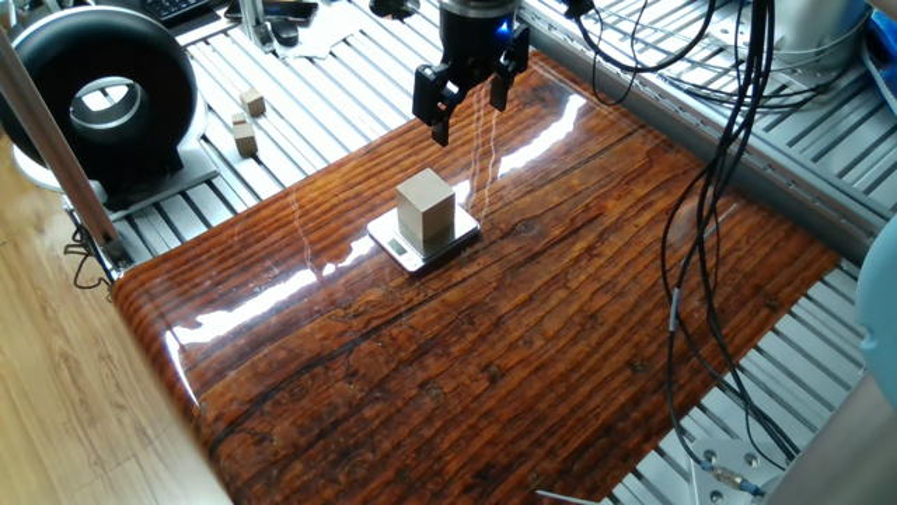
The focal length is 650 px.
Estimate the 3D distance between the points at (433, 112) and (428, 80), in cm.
3.9
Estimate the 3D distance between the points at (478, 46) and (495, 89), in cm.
12.6
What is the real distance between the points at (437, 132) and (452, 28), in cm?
11.9
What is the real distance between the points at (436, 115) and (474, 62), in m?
0.067
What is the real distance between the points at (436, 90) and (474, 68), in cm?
4.6
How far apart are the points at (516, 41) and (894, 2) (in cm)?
39.4
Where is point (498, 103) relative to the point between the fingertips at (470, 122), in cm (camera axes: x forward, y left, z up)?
1.3, -3.3, 2.5
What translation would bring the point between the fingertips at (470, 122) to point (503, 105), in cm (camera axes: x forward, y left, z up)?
0.7, -3.9, 2.1
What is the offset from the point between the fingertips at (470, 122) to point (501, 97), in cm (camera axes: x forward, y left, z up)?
0.3, -3.5, 3.0
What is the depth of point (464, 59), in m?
0.648
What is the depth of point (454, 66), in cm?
64.5
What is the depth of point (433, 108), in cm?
66.1
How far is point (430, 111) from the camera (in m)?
0.661
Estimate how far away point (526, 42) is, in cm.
69.7
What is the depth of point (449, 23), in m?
0.617
